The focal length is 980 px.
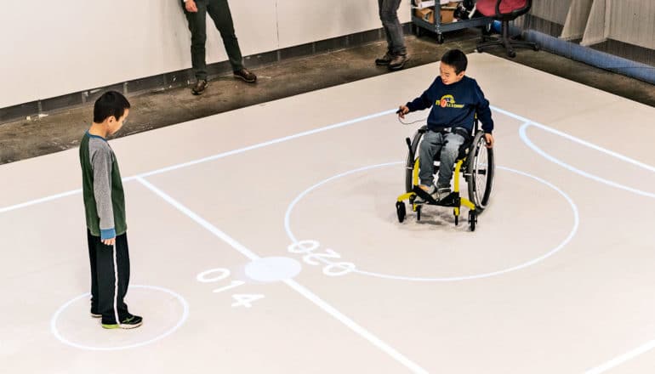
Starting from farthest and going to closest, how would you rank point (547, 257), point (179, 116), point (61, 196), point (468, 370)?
point (179, 116) > point (61, 196) > point (547, 257) > point (468, 370)

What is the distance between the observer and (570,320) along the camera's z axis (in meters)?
5.18

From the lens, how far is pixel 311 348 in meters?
5.03

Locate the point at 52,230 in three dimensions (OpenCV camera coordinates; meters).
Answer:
(-1.80, 0.29, 6.40)

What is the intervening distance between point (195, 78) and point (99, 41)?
104 cm

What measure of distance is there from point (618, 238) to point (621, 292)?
26.3 inches

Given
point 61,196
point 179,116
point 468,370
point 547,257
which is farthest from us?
point 179,116

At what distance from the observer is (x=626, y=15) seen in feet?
29.9

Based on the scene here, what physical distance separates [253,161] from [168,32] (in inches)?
88.9

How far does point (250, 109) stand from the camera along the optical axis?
848 centimetres

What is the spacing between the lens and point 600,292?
5430 millimetres

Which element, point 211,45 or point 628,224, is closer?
point 628,224

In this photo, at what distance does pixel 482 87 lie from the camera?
28.5ft

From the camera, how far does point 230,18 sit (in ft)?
29.2

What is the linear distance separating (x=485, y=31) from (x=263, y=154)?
11.8 feet

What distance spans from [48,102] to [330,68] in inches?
105

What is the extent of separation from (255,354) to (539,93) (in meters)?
4.46

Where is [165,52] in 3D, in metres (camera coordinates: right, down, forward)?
(-1.50, -1.24, 9.05)

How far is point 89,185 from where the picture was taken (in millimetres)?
4922

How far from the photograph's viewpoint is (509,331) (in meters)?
5.09

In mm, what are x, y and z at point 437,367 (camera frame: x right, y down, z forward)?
(541, 888, 4820)

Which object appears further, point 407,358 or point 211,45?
point 211,45
